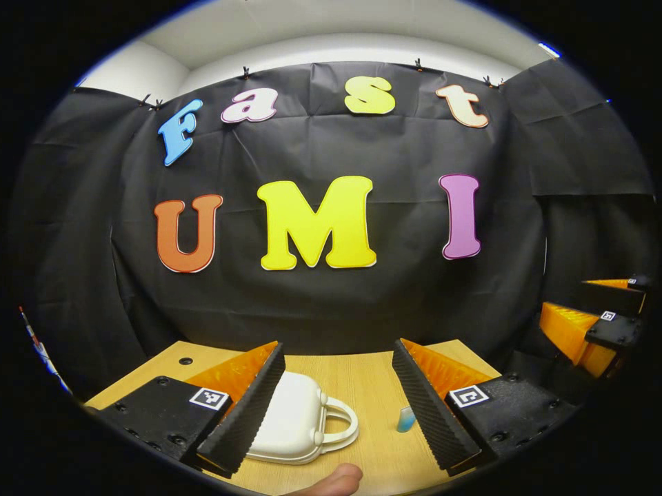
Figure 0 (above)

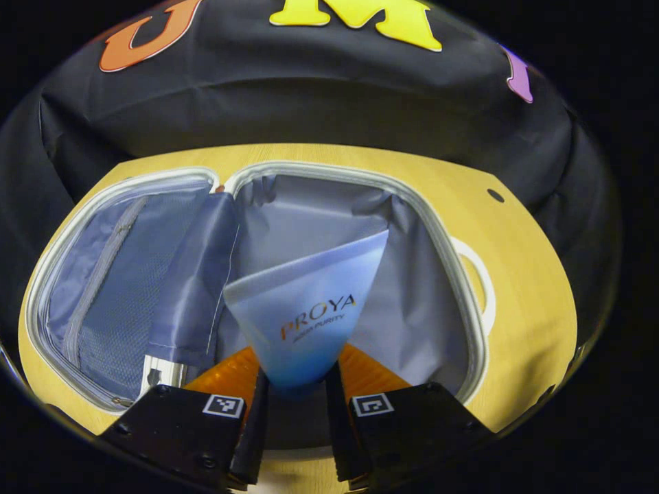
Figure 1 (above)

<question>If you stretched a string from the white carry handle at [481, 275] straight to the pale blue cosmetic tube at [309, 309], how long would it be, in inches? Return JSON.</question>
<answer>{"estimate_in": 11}</answer>
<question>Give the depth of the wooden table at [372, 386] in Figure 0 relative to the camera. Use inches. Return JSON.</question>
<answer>{"estimate_in": 18}</answer>
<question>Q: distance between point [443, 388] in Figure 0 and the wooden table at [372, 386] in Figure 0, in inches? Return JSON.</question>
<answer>{"estimate_in": 21}</answer>
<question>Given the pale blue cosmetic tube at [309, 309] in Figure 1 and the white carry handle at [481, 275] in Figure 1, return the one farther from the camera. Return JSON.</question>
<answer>{"estimate": "white carry handle"}</answer>
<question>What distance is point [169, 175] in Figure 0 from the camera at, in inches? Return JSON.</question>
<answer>{"estimate_in": 25}</answer>
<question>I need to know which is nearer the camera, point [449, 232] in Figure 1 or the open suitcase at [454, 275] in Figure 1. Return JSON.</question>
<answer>{"estimate": "open suitcase at [454, 275] in Figure 1"}</answer>
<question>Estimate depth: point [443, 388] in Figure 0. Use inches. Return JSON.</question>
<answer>{"estimate_in": 3}</answer>
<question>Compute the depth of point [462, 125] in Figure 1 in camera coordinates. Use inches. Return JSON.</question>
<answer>{"estimate_in": 15}</answer>
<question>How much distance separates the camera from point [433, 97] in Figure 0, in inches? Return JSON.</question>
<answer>{"estimate_in": 23}</answer>
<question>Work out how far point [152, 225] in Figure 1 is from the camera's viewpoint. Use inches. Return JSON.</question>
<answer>{"estimate_in": 7}</answer>
